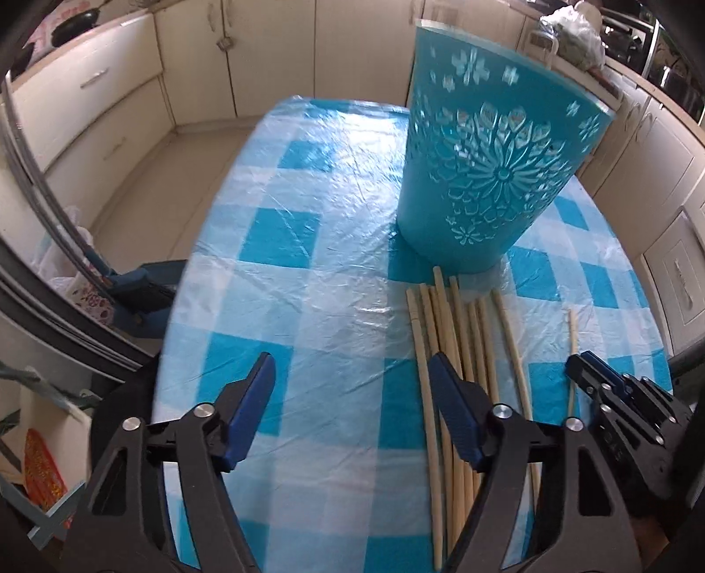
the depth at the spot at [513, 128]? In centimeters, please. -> The camera is 8.8 centimeters from the spot at [513, 128].
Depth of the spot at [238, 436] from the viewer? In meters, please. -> Close to 0.070 meters.
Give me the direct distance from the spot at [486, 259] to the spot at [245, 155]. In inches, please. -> Close to 10.0 inches.
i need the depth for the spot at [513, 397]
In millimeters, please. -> About 150 millimeters from the camera.
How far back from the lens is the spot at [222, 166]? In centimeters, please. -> Estimated at 90.6 centimeters.
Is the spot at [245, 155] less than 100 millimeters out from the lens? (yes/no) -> no
